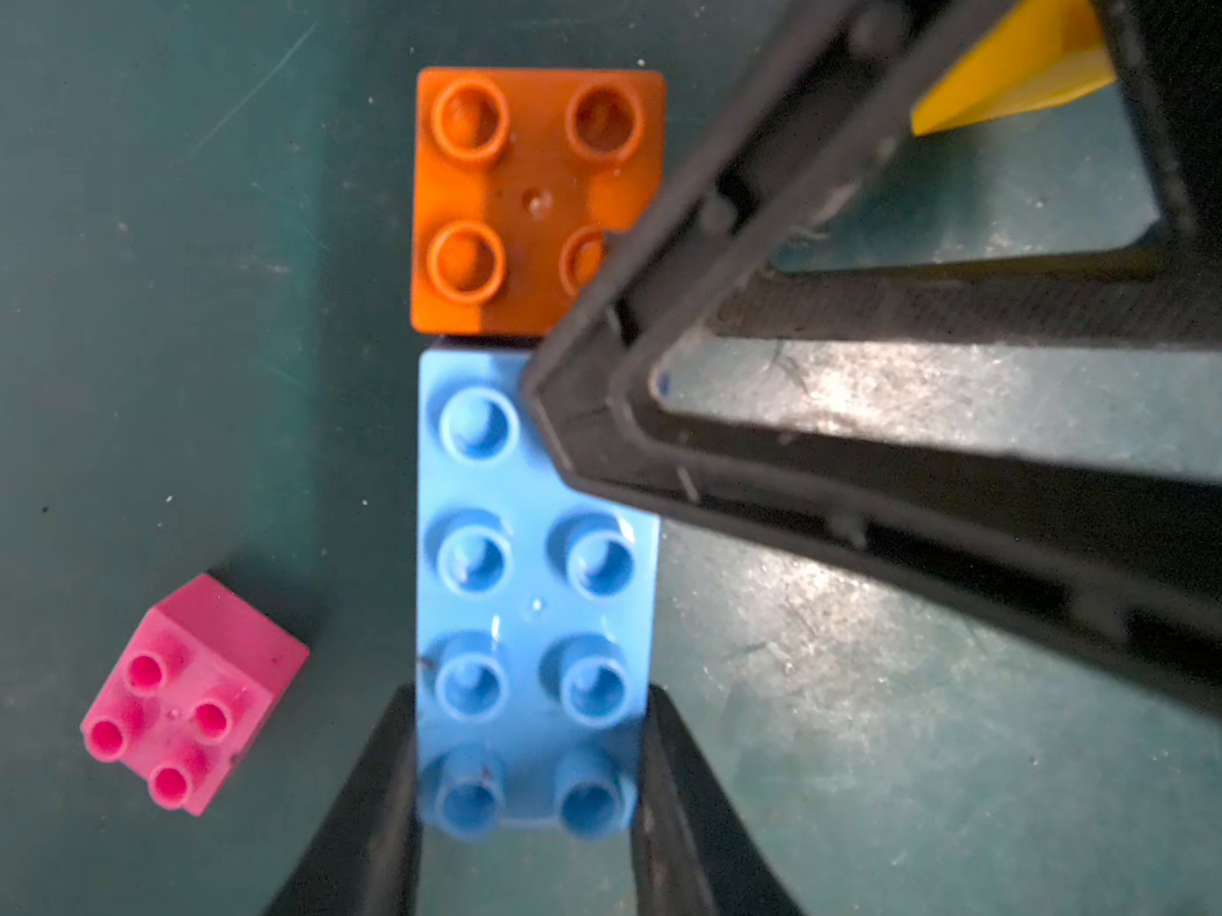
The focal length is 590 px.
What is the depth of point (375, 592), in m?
0.135
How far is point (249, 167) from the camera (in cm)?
12.9
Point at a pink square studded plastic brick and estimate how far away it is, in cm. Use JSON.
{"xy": [192, 691], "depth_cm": 12.1}
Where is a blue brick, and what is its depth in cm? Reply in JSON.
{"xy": [538, 559], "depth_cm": 8.4}
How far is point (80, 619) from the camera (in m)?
0.139
